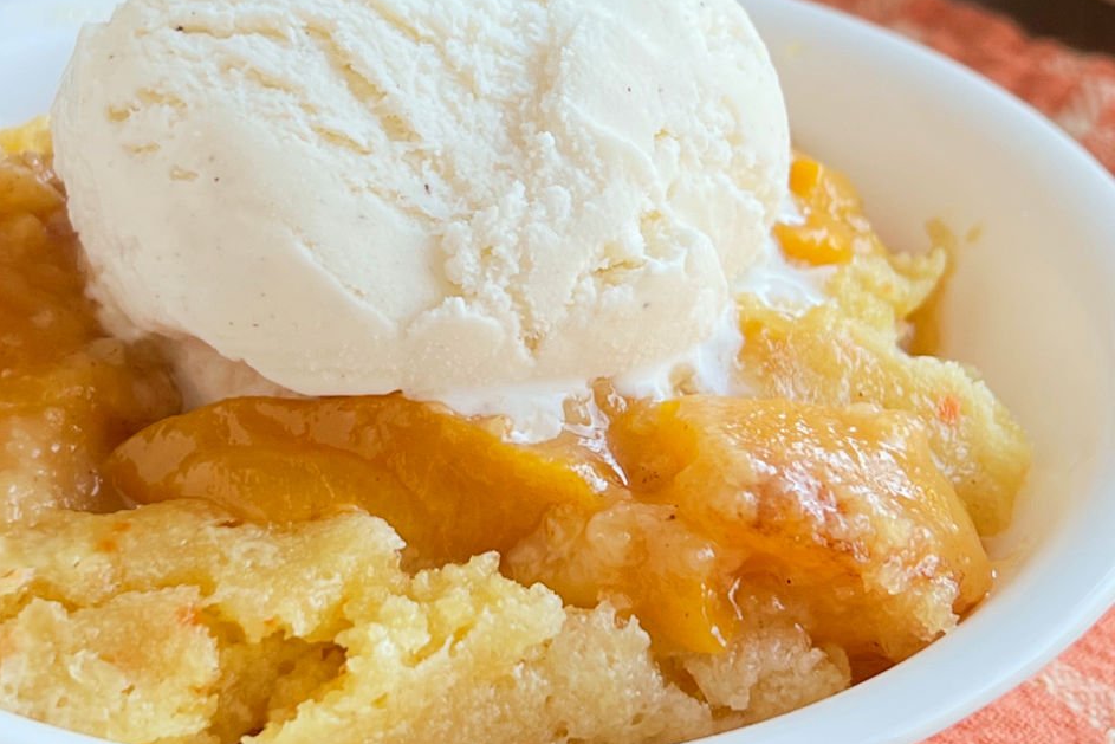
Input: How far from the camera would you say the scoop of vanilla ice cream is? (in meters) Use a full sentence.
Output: The scene depth at the scoop of vanilla ice cream is 0.231 m.
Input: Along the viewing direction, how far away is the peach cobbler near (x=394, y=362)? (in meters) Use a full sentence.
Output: In camera coordinates, the peach cobbler near (x=394, y=362) has a depth of 0.226 m.
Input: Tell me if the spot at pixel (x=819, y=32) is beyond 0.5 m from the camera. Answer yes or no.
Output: no
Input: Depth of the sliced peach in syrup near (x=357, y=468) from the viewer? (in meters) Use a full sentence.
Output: The estimated depth of the sliced peach in syrup near (x=357, y=468) from the camera is 0.226 m.
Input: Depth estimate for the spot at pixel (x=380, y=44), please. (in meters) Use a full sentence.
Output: Measured from the camera, the spot at pixel (x=380, y=44) is 0.233 m away.
